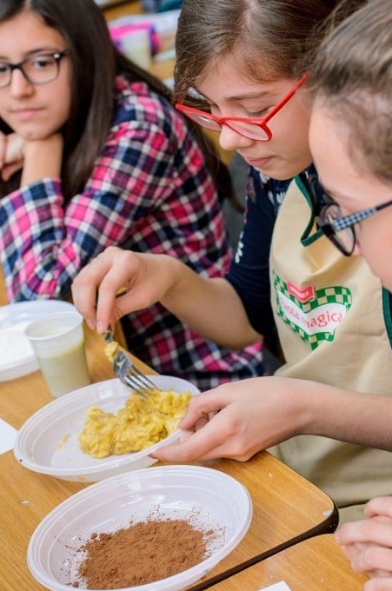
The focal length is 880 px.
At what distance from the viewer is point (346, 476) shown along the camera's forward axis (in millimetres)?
1375

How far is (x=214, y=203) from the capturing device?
1966 mm

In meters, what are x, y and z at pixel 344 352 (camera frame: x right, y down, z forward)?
(0.22, 0.09, 1.33)

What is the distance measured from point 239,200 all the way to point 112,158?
53 cm

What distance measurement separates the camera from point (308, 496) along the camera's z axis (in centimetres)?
107

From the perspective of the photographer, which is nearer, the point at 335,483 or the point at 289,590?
the point at 289,590

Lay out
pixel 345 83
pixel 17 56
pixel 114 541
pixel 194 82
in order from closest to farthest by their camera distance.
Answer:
pixel 345 83
pixel 114 541
pixel 194 82
pixel 17 56

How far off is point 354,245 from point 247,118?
1.15 ft

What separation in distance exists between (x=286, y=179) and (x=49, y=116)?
2.27ft

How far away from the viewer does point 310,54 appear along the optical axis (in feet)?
3.86

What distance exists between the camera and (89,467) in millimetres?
1149

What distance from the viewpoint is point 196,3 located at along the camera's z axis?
1269 millimetres

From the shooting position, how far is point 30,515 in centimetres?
114

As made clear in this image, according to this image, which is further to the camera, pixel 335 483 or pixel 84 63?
pixel 84 63

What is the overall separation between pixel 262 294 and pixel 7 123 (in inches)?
31.8

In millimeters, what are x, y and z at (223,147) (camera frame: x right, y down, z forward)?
(40, -212, 1247)

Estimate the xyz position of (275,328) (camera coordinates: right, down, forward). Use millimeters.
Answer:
(169, 70, 1885)

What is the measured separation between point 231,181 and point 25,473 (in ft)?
3.45

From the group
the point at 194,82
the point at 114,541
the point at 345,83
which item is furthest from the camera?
the point at 194,82

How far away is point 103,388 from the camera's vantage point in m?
1.39

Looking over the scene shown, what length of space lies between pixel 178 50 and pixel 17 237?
64cm

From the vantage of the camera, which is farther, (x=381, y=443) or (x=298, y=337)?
(x=298, y=337)

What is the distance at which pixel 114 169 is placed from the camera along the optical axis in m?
1.77
